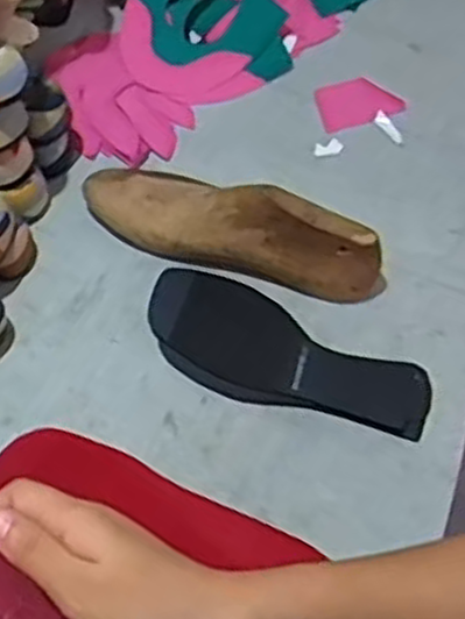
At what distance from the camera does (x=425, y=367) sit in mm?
692

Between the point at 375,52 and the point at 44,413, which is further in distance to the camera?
the point at 375,52

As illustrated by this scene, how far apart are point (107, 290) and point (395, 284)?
23.1cm

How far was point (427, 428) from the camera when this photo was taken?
26.18 inches

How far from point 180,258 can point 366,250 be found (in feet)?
0.477

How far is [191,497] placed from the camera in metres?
0.603

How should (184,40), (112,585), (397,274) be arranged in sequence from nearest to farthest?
(112,585), (397,274), (184,40)

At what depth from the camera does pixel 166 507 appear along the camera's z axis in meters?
0.585

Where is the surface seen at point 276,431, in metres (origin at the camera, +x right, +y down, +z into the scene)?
(0.030, 0.085, 0.652)

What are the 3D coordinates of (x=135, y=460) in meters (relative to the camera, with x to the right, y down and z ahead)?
(-0.068, 0.103, 0.620)

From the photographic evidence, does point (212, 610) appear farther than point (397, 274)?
No

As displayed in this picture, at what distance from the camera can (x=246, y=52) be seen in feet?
2.751

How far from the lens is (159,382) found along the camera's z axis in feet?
2.168

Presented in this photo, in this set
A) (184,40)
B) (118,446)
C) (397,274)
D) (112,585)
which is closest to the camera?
(112,585)

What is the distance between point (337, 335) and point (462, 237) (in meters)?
0.144

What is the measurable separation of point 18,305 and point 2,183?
10.1cm

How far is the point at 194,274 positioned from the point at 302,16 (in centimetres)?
33.0

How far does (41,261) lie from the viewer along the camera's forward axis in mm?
709

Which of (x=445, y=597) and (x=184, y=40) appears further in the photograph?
(x=184, y=40)

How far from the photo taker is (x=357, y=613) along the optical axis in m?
0.406

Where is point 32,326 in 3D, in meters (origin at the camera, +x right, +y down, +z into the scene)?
(-0.157, 0.014, 0.680)

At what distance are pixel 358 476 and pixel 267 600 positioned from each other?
0.256 m

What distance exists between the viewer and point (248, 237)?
2.239ft
